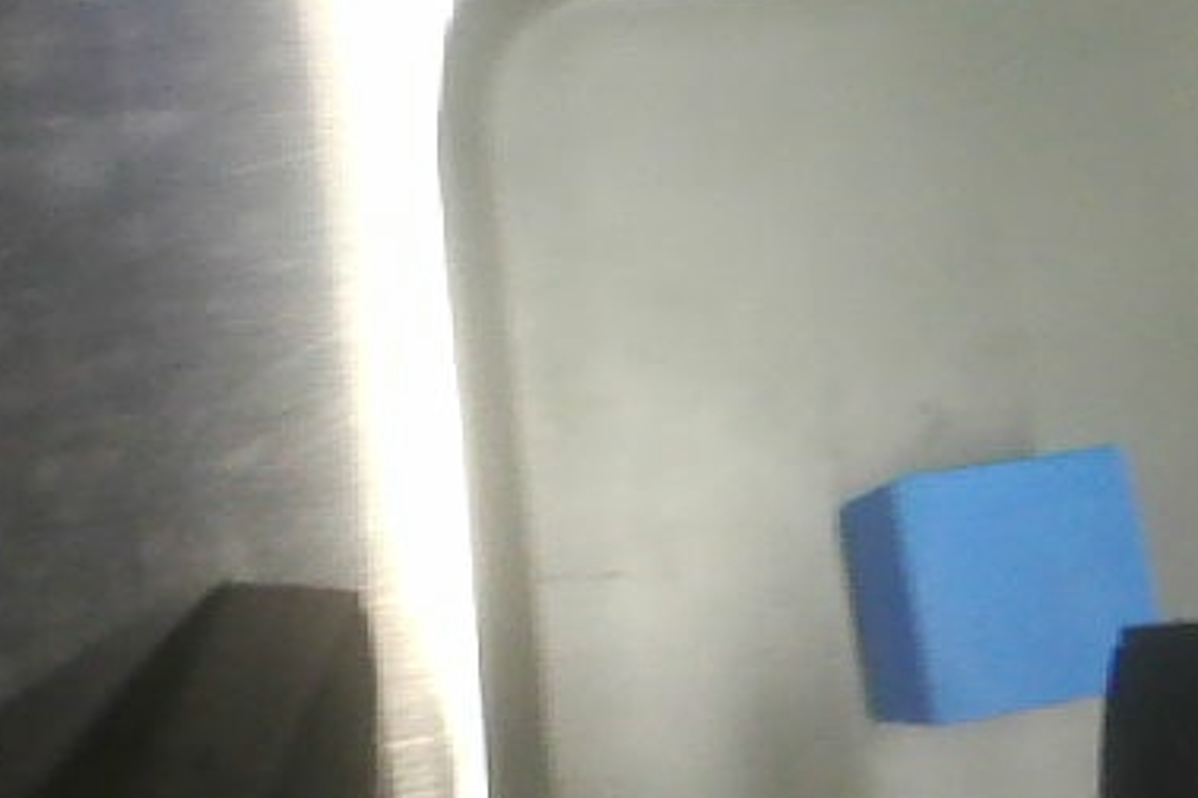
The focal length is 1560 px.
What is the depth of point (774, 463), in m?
0.26
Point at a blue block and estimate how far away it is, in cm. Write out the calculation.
Position in the image: (1006, 581)
Opposite edges: (853, 611), (1147, 567)
Size in the image = √((1147 - 853)² + (611 - 567)²) = 297 px
Physical size ≈ 4.7 cm
Depth = focal length × physical size / size in the image = 1560 × 4.7 / 297 = 24.7 cm
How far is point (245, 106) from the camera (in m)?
0.26
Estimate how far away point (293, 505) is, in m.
0.25
